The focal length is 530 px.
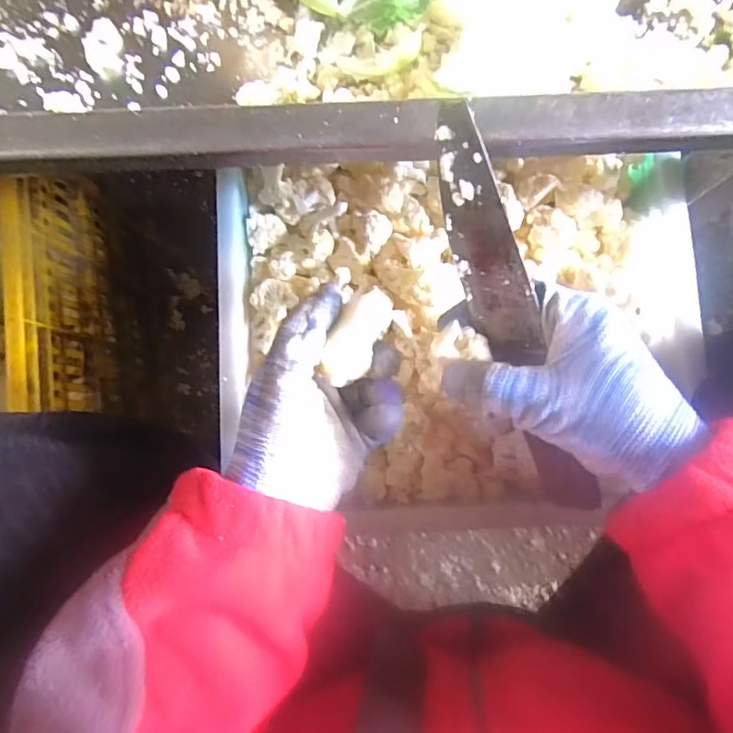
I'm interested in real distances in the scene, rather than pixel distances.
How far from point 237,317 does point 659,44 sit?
0.312m

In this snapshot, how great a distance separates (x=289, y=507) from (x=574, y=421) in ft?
0.428

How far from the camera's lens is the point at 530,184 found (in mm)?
389

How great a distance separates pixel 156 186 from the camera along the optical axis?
0.694 meters

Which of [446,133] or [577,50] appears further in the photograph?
[577,50]

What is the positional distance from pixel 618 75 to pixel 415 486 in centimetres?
29.3

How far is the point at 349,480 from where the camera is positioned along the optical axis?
27.9cm

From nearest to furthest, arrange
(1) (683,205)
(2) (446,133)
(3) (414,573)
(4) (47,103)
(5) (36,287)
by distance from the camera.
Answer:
(2) (446,133)
(4) (47,103)
(1) (683,205)
(5) (36,287)
(3) (414,573)

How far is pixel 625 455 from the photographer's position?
22.7 centimetres

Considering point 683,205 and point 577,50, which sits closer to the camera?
point 577,50

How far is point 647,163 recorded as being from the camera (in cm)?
40.2

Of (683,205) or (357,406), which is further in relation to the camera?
(683,205)

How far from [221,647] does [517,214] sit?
1.109ft

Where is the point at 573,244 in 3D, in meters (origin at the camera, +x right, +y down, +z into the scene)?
(0.162, -0.096, 0.411)

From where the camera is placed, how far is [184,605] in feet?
0.719

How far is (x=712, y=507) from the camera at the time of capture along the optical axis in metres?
0.205

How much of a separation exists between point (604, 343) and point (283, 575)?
174 mm

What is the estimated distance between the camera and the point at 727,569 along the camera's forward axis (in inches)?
7.90

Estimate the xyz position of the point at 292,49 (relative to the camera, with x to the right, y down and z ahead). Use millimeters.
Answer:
(-39, -168, 279)

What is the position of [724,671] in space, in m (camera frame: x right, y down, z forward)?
(0.143, 0.122, 0.211)

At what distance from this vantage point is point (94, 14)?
0.288 metres

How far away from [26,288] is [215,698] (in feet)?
1.169

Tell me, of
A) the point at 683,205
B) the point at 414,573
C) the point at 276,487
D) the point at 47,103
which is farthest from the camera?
the point at 414,573
